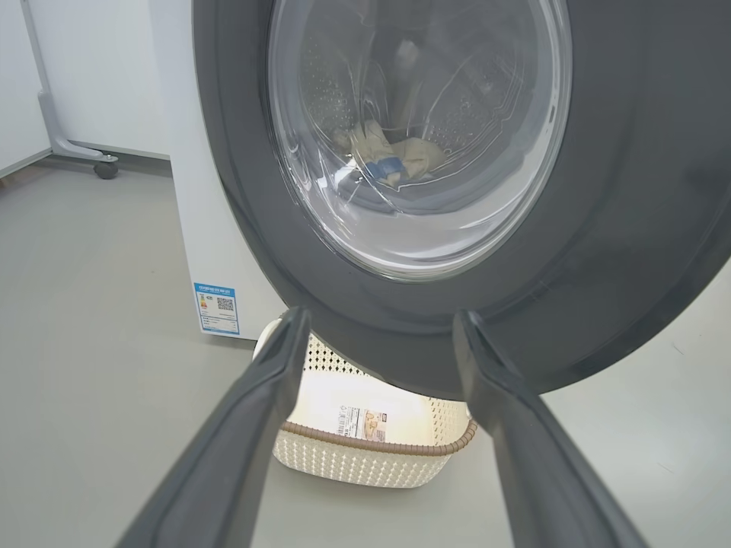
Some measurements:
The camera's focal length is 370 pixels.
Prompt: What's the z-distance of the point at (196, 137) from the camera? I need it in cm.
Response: Around 47.4 cm.

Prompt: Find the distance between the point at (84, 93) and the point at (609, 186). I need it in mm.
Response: Around 1390 mm.

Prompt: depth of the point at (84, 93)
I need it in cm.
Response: Around 108.3 cm.

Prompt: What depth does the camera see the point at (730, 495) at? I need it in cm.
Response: Around 55.3 cm.

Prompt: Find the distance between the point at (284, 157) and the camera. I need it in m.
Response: Around 0.454 m.

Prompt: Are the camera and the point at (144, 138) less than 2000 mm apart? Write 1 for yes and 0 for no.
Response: 1

